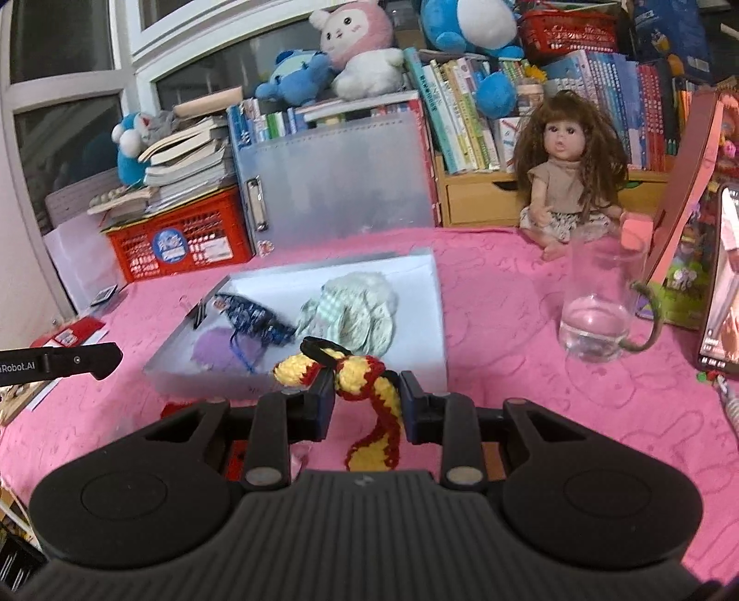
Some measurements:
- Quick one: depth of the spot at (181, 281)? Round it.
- ~0.63 m
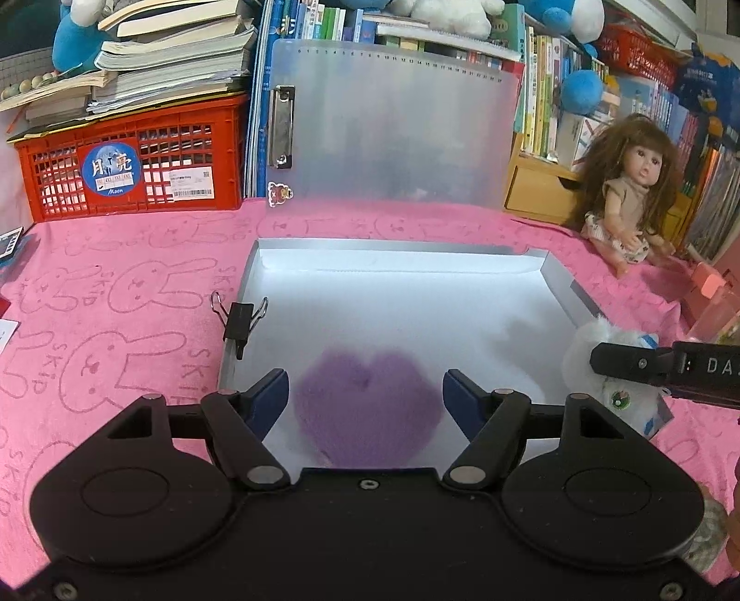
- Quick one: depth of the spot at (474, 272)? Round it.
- ~0.33 m
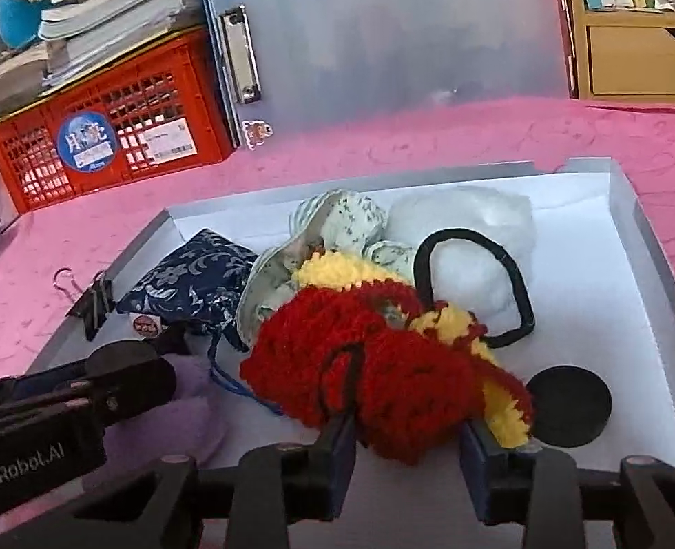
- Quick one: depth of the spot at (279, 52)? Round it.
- ~0.47 m
